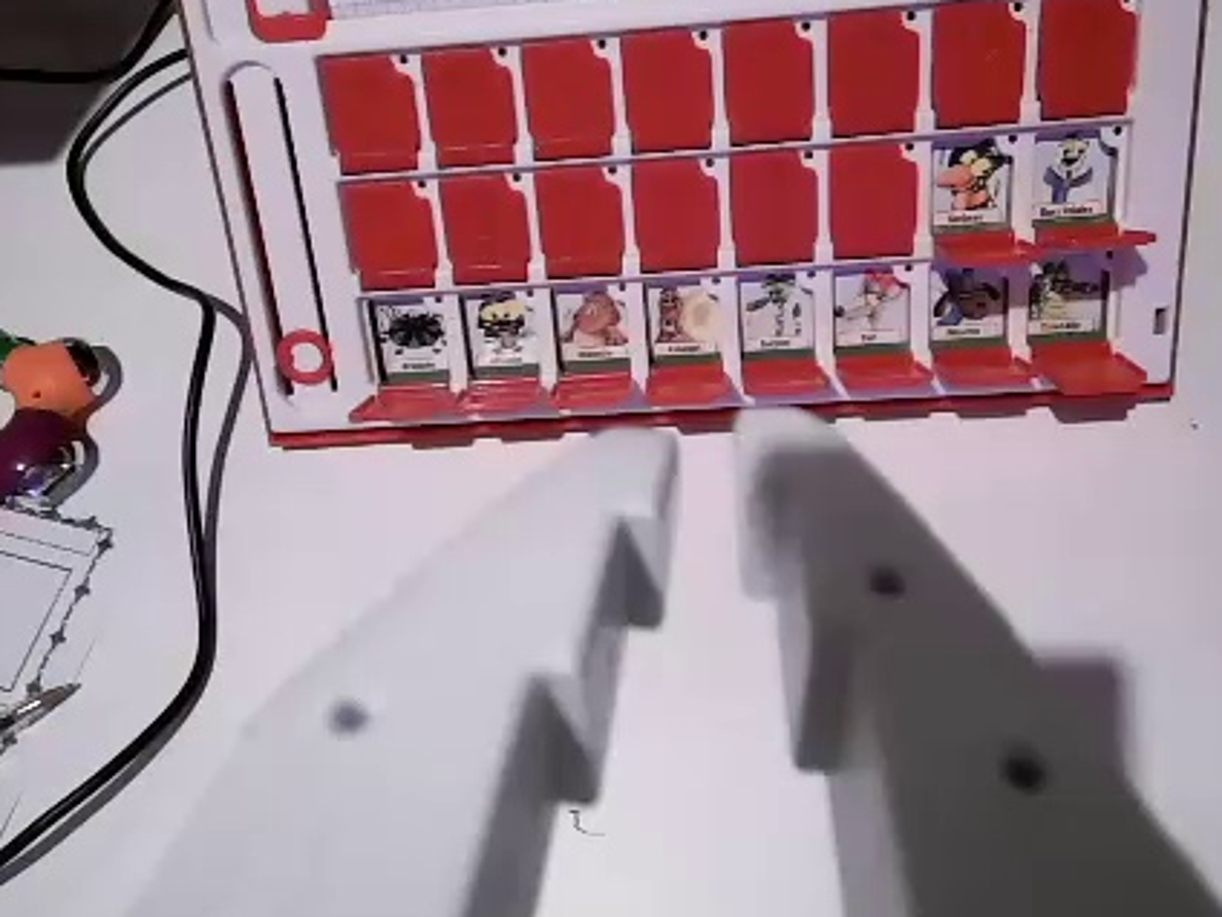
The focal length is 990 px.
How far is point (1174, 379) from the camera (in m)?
0.33
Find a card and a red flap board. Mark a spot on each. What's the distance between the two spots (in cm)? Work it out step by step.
Card: pixel (966, 298), depth: about 32.5 cm
Red flap board: pixel (370, 105), depth: about 31.1 cm
Difference in the image plane: about 20.0 cm
Depth difference = 32.5 - 31.1 = 1.4 cm
Straight-line distance = sqrt(difference in the image plane^2 + depth difference^2) = sqrt(20.0^2 + 1.4^2) = 20.0 cm
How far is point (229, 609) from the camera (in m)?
0.33
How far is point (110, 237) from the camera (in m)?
0.41
